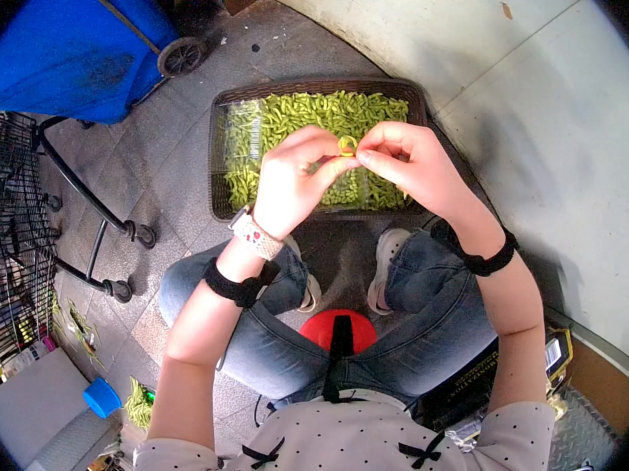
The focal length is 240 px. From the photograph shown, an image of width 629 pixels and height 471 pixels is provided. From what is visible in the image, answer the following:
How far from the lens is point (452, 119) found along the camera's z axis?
0.589 m

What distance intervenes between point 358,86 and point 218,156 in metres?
0.474

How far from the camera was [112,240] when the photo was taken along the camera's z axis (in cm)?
82.0

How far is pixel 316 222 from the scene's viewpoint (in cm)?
69.0

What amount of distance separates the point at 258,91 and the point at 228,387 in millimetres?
1118

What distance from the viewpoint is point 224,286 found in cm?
23.2

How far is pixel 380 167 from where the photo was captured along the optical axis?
190mm

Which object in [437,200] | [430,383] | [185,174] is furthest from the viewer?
[185,174]

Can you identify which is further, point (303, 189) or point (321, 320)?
point (321, 320)

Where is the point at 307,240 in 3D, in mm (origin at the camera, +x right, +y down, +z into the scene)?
(-19, 14, 709)

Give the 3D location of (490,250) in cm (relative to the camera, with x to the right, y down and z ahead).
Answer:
(17.7, 1.3, 19.5)

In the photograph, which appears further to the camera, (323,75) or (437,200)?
(323,75)

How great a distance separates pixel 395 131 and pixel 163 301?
1.130 ft

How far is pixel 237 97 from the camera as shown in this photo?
62.6 centimetres

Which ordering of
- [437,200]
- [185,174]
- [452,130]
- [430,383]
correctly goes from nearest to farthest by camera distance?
[437,200], [430,383], [452,130], [185,174]

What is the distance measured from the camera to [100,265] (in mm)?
851

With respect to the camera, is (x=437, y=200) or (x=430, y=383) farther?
(x=430, y=383)

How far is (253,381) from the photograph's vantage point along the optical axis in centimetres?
35.3

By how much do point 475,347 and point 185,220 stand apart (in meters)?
0.886

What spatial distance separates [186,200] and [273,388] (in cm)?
66.2

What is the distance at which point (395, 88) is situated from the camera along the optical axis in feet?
2.028

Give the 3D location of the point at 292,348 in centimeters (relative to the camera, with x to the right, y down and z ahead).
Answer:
(-3.8, 19.8, 39.0)

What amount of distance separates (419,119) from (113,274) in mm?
1412
